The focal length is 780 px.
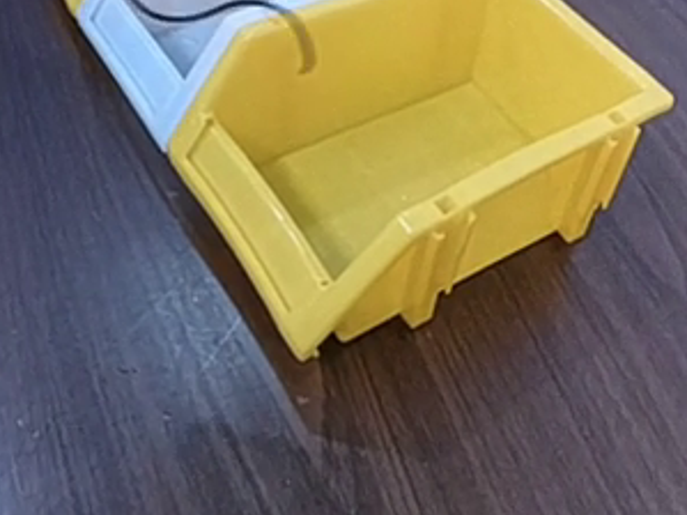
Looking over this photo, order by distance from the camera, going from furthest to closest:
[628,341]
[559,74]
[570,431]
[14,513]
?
[559,74] → [628,341] → [570,431] → [14,513]

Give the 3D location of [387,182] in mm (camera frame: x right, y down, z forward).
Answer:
(20, -35, 363)

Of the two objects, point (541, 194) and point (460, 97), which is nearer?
point (541, 194)

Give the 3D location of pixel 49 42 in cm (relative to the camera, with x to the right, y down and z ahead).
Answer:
(-16.9, -12.7, 42.2)

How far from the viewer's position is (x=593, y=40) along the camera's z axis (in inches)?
12.57

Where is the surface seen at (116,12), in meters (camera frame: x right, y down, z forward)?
(-0.113, -0.125, 0.371)

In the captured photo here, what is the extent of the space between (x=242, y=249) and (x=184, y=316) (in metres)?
0.041

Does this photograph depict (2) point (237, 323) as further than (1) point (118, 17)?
No

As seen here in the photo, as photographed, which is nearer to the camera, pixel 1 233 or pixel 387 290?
pixel 387 290

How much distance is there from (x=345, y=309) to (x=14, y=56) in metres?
0.274

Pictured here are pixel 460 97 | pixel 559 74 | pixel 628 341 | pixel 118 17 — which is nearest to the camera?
pixel 628 341

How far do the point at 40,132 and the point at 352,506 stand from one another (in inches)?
9.64

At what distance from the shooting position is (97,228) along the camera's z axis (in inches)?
13.45

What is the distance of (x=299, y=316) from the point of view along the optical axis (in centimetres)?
27.7

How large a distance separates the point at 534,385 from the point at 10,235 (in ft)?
0.789

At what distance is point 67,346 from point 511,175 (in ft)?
0.613

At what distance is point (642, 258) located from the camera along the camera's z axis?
13.84 inches

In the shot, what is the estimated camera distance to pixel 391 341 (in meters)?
0.317

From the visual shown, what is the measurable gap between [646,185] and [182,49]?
258mm

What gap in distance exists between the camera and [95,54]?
41.5 cm

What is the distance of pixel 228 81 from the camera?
315 mm

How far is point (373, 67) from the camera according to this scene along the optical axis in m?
0.357

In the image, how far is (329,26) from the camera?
1.063 feet
